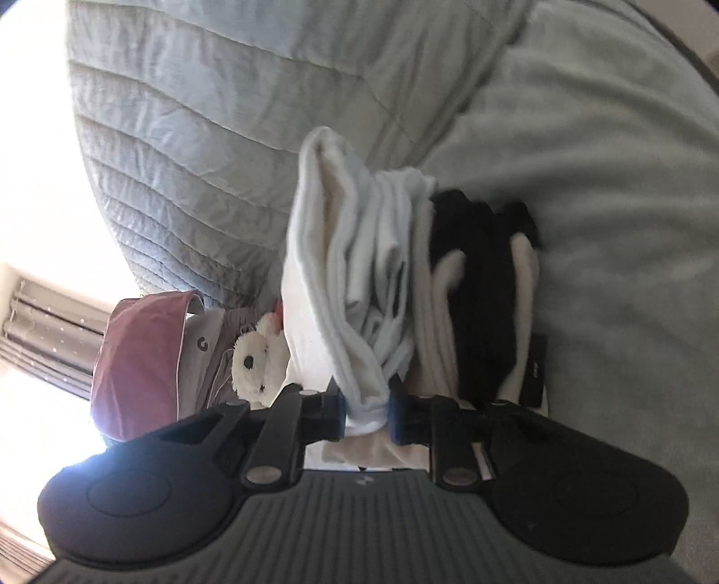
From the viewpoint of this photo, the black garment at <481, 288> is 13.7 cm away.
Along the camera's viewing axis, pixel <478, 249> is 14.6 cm out.
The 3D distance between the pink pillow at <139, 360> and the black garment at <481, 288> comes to 63.2 cm.
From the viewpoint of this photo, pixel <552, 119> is 14.7 cm away.
